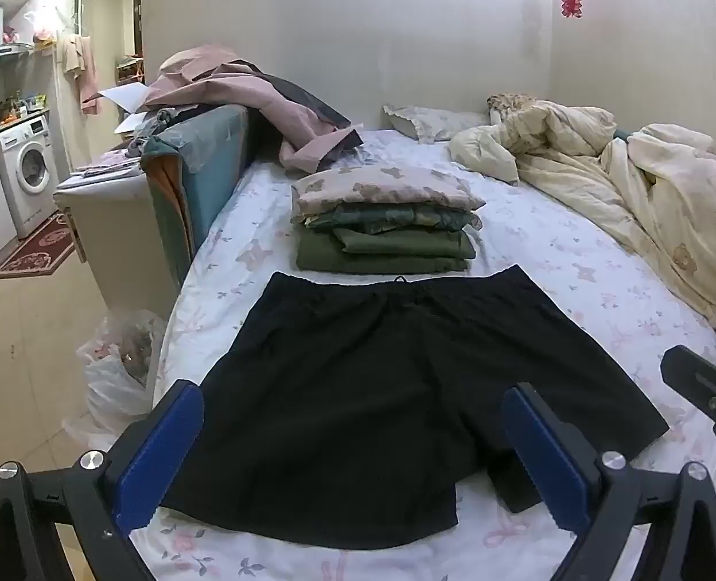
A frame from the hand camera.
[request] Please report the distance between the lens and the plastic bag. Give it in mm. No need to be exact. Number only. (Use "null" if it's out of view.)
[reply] 703
